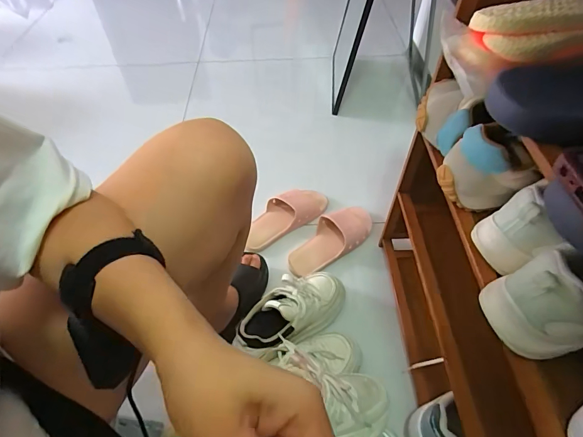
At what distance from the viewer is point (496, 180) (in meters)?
0.43

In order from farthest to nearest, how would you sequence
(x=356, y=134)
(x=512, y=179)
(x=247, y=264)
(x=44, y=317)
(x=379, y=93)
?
(x=379, y=93) → (x=356, y=134) → (x=247, y=264) → (x=512, y=179) → (x=44, y=317)

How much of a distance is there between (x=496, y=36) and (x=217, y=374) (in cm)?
38.5

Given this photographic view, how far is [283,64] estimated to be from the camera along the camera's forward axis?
53.95 inches

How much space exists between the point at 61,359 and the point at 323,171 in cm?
84.4

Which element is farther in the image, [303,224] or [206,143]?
[303,224]

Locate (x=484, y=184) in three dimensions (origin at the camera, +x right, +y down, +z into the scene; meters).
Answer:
(0.233, -0.041, 0.443)

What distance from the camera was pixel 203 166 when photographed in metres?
0.33

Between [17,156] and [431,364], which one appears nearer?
[17,156]

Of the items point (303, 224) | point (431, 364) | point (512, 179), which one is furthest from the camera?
point (303, 224)

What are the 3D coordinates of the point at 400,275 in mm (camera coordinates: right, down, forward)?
(234, 122, 785)

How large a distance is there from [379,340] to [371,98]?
0.96 m

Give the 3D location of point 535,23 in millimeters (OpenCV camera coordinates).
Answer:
(231, -185, 348)

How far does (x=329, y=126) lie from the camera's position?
1.11 metres

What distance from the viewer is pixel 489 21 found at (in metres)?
0.35

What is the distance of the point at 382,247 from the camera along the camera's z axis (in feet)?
2.73

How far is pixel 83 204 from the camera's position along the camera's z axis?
0.894 feet

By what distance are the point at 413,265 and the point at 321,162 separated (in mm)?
431

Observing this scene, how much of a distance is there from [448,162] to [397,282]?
1.206ft

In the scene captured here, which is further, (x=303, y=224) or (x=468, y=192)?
(x=303, y=224)

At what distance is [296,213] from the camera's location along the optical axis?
0.86 metres

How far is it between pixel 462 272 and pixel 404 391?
9.19 inches

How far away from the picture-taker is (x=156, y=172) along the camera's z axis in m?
0.32
